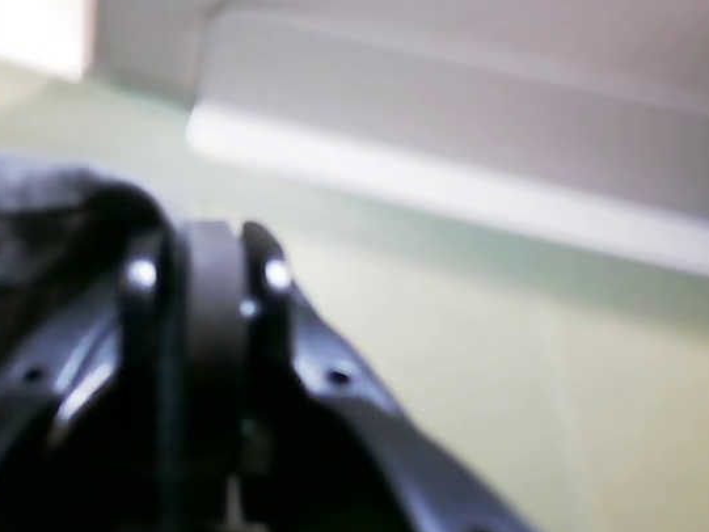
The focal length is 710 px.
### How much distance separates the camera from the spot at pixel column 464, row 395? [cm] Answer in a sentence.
Measured from the camera, the spot at pixel column 464, row 395 is 46.7 centimeters away.

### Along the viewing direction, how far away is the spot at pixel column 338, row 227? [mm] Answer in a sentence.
Measured from the camera, the spot at pixel column 338, row 227 is 557 millimeters away.

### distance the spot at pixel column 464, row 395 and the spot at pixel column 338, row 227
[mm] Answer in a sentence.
The real-world distance between the spot at pixel column 464, row 395 and the spot at pixel column 338, row 227 is approximately 163 millimeters.

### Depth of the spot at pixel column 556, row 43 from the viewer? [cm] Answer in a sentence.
From the lens, the spot at pixel column 556, row 43 is about 58.1 centimeters away.

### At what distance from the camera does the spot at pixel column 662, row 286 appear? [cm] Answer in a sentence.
The spot at pixel column 662, row 286 sits 59.7 centimeters from the camera.

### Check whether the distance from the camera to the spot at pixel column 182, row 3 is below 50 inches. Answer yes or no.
yes

